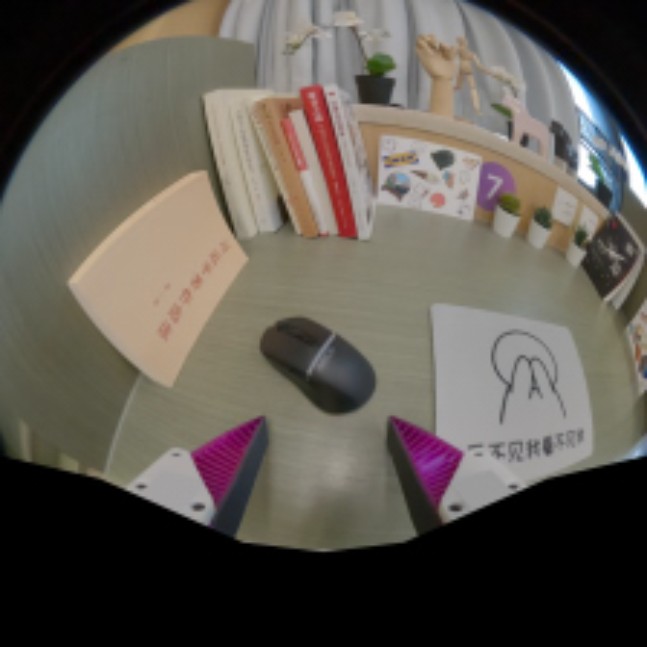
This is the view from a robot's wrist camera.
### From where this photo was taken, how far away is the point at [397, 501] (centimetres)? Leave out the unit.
15.0

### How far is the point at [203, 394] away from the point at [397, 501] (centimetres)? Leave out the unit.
19.5

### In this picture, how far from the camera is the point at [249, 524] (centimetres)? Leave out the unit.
14.0

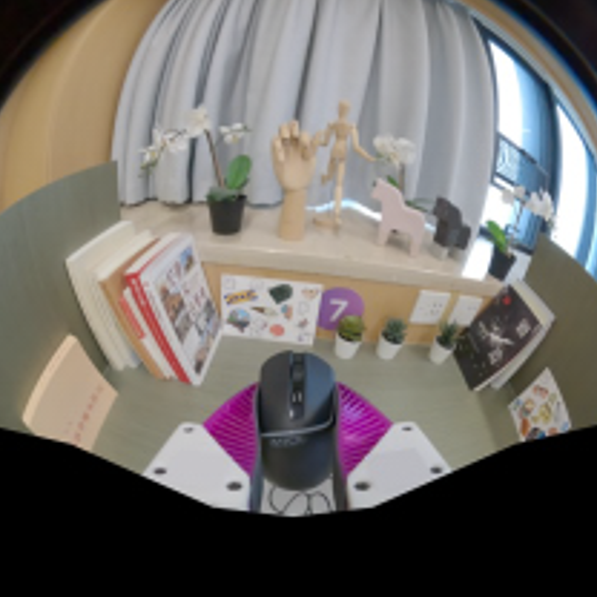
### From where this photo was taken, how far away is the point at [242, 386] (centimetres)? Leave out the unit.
45.4

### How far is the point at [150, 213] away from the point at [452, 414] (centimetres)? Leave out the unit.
94.1

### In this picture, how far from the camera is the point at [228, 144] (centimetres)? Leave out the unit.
65.2

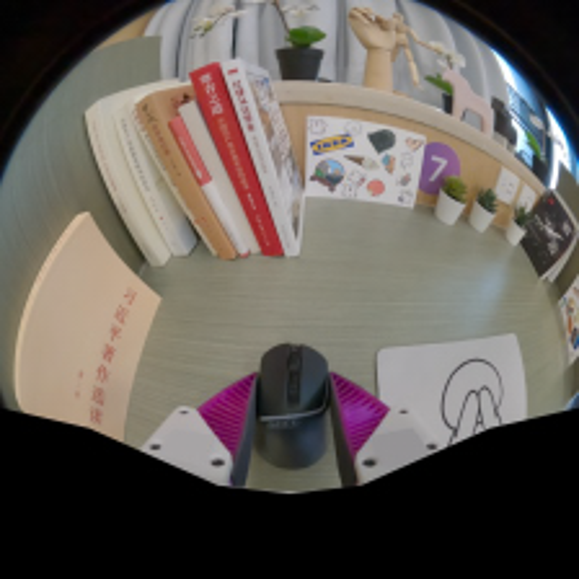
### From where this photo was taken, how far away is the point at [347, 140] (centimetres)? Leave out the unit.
29.7

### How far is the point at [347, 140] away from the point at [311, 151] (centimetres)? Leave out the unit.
6.2

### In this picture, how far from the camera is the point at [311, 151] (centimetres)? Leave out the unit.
31.7

